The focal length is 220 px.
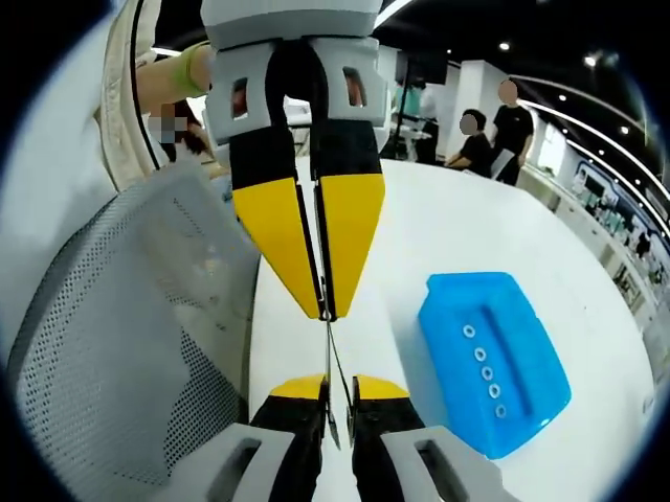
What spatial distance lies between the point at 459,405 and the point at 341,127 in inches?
7.53

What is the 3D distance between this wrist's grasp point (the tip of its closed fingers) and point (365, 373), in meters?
0.058

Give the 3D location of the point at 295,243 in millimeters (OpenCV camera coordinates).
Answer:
(-13, -8, 67)

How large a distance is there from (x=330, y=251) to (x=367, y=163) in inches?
1.21

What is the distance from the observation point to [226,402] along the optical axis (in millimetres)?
158

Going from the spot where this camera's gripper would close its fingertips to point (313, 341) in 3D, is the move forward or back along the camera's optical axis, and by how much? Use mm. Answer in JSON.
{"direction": "forward", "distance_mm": 68}

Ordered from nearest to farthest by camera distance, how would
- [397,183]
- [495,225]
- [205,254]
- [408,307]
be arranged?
[205,254]
[408,307]
[495,225]
[397,183]

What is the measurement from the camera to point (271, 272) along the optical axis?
25.3 cm

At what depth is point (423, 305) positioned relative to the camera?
0.675 feet

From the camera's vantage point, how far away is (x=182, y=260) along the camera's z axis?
0.171 meters

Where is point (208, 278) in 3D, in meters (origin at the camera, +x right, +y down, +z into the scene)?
(-0.132, 0.010, 0.200)

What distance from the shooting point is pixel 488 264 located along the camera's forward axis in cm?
29.9

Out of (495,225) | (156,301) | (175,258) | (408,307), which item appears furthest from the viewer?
(495,225)

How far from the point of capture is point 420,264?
0.285 m

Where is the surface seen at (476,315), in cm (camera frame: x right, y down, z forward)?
(16.2, 5.4, 21.9)

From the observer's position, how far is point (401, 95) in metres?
1.376

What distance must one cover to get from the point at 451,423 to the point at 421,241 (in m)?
0.261

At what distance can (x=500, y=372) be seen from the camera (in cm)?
16.4

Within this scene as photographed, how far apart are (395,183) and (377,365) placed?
1.484ft

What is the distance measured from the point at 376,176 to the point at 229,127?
55 millimetres

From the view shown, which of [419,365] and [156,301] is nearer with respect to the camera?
[156,301]

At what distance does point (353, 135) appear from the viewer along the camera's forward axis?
64 mm

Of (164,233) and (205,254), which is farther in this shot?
(205,254)

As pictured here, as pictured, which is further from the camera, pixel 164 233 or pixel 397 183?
pixel 397 183

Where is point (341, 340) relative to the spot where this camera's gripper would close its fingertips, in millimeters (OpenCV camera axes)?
(0, 4, 71)

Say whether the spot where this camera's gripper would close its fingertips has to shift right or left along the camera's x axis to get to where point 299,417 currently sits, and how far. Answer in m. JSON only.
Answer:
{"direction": "left", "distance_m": 0.017}

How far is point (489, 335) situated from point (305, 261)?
0.774 feet
